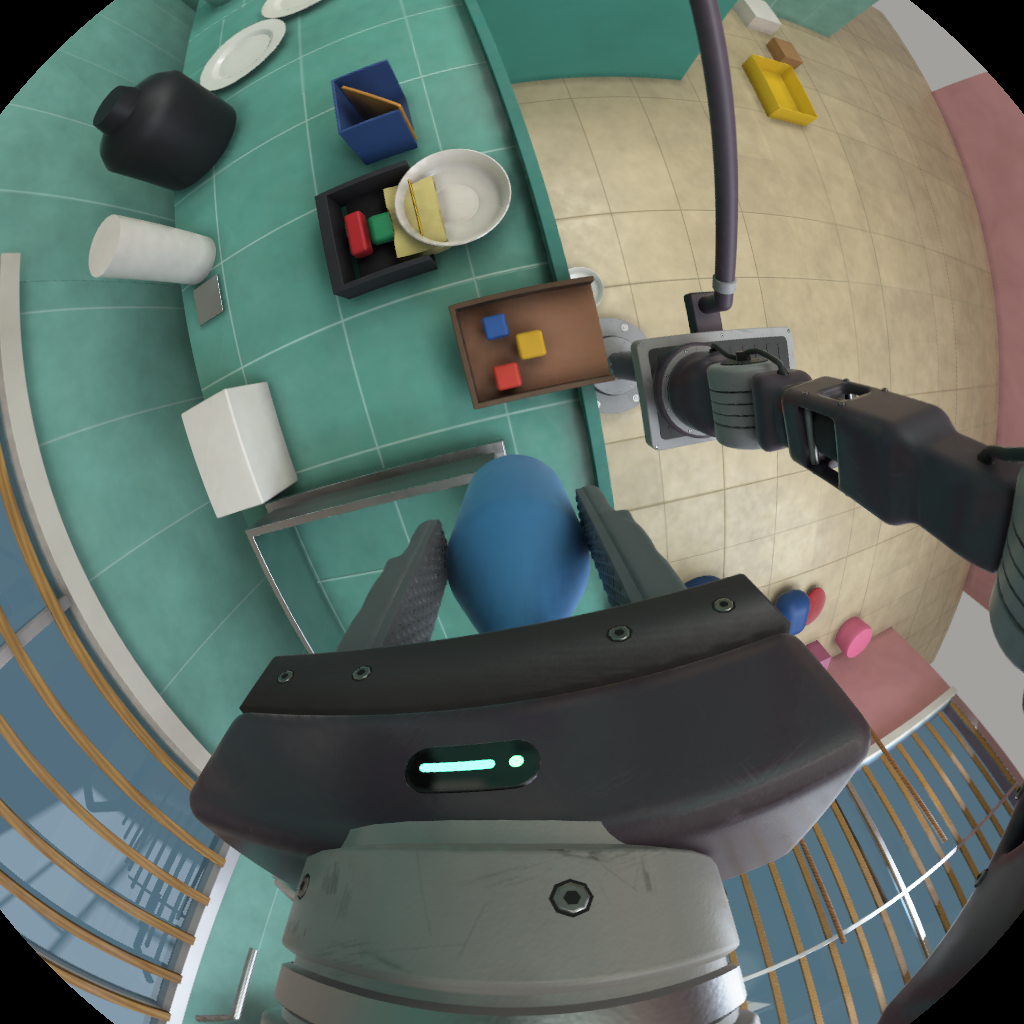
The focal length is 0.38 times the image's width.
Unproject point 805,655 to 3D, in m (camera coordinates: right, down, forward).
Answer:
(0.045, 0.022, 0.046)

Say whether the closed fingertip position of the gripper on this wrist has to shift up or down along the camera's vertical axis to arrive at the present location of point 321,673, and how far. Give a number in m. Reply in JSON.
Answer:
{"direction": "down", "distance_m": 0.027}

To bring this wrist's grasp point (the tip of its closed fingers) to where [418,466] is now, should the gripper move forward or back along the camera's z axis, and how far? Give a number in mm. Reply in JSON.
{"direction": "forward", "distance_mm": 417}

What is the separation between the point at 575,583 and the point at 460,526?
0.054m

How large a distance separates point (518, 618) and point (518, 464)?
0.115 m

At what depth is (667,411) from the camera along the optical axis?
456mm

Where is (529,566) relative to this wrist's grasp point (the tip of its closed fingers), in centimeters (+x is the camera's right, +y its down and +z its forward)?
(0.6, 1.2, -5.0)

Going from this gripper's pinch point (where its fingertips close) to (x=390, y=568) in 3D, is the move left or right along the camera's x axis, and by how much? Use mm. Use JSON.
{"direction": "left", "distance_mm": 45}

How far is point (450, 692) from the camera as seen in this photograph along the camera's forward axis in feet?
0.200

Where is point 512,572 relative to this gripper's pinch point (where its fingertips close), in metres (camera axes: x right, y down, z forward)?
(0.000, 0.014, -0.052)

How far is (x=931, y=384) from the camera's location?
4.149ft

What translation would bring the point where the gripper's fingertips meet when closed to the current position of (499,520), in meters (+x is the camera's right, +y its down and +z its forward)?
(-0.005, -0.004, -0.033)

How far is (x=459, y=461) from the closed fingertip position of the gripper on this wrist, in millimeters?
422

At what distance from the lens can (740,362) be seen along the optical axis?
31.4 cm

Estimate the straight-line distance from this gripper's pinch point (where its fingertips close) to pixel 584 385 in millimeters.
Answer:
381

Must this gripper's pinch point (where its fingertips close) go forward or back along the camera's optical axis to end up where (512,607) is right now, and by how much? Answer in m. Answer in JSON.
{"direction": "back", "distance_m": 0.062}

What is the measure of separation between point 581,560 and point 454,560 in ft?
0.170

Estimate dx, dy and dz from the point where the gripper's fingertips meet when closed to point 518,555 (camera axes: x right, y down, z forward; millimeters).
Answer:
(2, 9, -47)

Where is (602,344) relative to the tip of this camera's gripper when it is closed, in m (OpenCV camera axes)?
(0.128, -0.244, 0.324)

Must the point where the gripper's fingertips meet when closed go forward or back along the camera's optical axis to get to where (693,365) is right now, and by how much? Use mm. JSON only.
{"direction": "forward", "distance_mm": 201}
